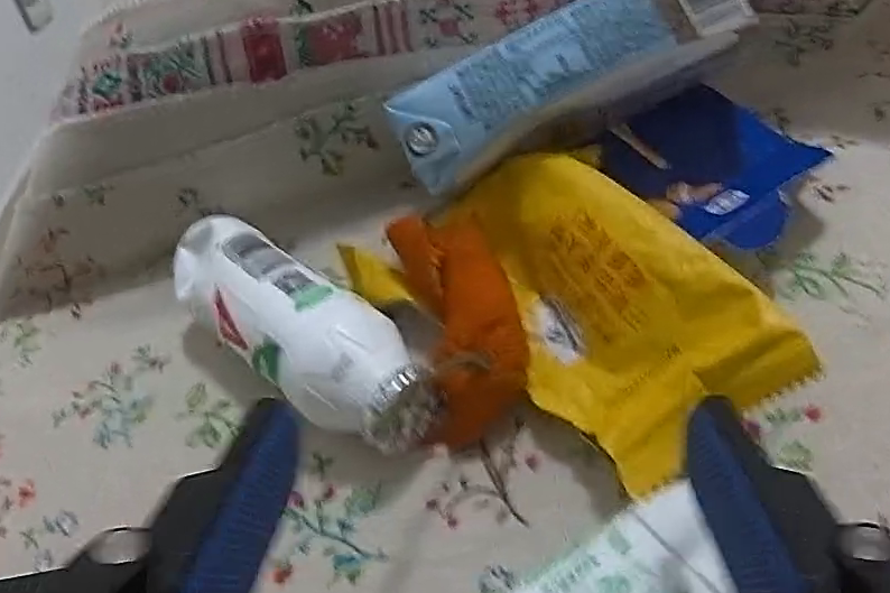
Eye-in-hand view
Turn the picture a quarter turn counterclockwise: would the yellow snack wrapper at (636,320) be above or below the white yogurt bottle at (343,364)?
above
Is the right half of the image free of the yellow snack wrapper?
no
